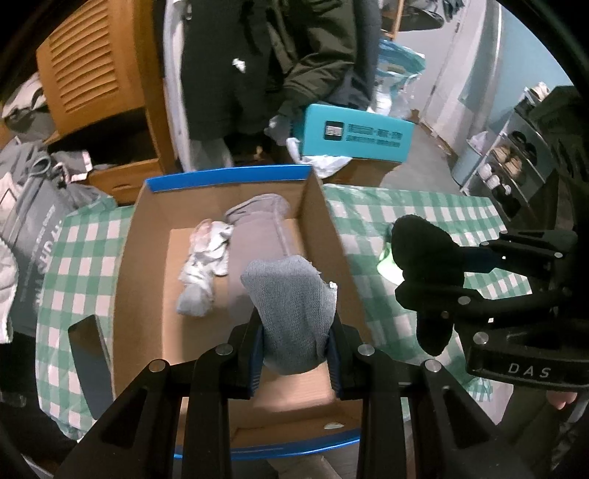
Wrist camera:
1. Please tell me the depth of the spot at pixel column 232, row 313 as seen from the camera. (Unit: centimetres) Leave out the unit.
25.3
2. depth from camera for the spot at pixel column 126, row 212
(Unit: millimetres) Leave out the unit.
329
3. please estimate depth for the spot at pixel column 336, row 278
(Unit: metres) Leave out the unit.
0.229
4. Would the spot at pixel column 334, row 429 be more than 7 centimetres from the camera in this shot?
yes
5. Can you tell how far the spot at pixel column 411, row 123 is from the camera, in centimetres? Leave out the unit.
52.7
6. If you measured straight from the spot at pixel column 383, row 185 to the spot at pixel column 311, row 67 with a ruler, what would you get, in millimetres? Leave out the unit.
744
